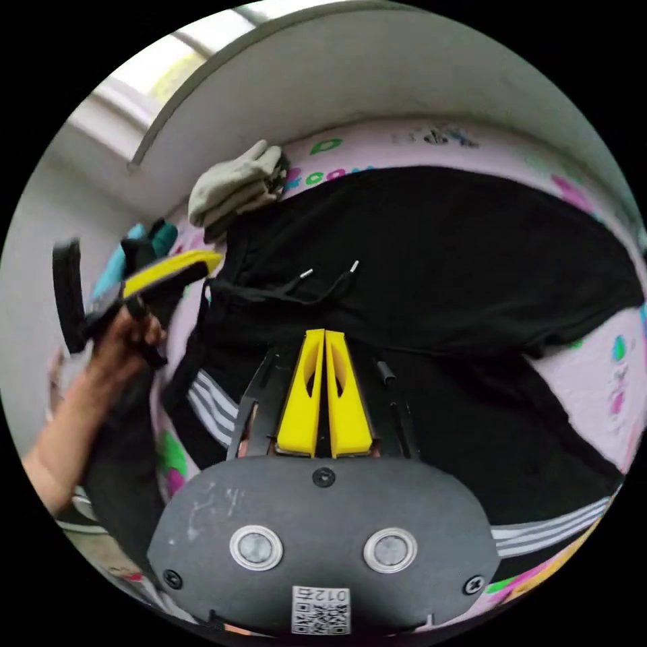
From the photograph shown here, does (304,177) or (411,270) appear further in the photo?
(304,177)

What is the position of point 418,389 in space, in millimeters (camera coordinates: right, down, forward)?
(78, 49, 139)

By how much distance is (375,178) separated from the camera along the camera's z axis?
21.4 cm

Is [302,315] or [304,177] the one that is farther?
[304,177]

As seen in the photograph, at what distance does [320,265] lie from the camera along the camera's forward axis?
21.1 centimetres

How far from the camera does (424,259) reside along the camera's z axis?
0.547 feet

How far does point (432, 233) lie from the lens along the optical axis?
0.556ft

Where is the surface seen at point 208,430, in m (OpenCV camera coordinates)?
(-0.149, 0.131, 0.194)

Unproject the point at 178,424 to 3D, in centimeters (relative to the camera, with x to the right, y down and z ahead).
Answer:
(-21.9, 14.3, 21.0)

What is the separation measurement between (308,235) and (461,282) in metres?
0.186

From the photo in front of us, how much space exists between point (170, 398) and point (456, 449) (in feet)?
1.221

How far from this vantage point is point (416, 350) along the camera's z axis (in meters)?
0.147

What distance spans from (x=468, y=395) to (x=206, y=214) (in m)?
0.475

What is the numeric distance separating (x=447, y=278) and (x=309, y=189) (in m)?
0.251

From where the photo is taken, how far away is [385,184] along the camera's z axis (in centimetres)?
20.6

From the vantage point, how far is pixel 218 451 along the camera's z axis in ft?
0.606

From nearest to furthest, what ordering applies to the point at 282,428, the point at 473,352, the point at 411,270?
the point at 282,428
the point at 473,352
the point at 411,270

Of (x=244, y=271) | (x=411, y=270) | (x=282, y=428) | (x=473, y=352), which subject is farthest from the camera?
(x=244, y=271)

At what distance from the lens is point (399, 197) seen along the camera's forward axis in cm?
19.4

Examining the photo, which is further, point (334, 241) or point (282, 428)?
point (334, 241)

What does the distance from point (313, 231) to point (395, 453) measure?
9.62 inches

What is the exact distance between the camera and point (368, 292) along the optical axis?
0.180 meters

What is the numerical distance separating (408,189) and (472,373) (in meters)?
0.229
